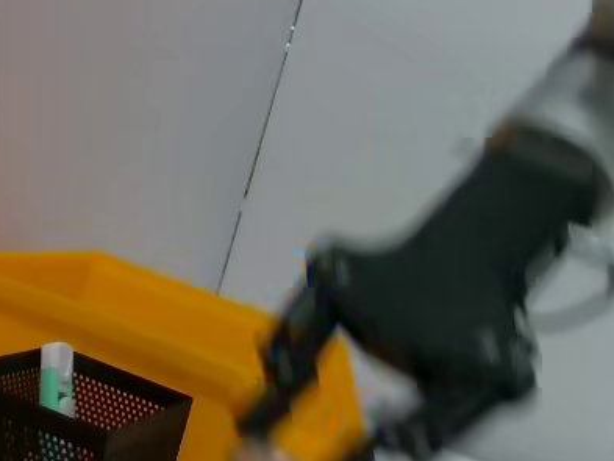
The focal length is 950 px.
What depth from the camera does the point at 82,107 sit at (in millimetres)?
646

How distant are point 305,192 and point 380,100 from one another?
0.112m

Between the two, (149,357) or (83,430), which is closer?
(83,430)

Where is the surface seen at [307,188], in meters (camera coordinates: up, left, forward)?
(0.040, 0.000, 0.909)

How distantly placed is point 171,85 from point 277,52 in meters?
0.184

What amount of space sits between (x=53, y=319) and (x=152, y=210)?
30.5 centimetres

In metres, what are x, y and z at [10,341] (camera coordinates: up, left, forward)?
(-0.056, 0.150, 0.485)

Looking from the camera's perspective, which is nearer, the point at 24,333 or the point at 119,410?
the point at 119,410

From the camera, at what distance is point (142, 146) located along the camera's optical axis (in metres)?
0.730

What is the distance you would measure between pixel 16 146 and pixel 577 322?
0.502 meters

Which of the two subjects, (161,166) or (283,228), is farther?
(283,228)

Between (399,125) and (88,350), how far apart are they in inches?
19.04

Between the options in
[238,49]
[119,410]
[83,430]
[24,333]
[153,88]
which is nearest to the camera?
[83,430]

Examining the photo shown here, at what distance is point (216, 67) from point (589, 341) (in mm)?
402

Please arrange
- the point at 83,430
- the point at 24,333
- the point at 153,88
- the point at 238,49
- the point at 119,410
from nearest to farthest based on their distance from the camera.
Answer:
1. the point at 83,430
2. the point at 119,410
3. the point at 24,333
4. the point at 153,88
5. the point at 238,49

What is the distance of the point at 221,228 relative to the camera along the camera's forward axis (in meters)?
0.902

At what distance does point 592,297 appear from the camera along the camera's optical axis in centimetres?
83.3

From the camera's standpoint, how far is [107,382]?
41.9 cm

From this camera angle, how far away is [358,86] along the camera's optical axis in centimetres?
89.4

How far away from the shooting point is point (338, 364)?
55.4cm

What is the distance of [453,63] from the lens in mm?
867

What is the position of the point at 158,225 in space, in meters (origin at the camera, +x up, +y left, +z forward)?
(0.004, 0.122, 0.788)

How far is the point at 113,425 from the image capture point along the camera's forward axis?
416mm
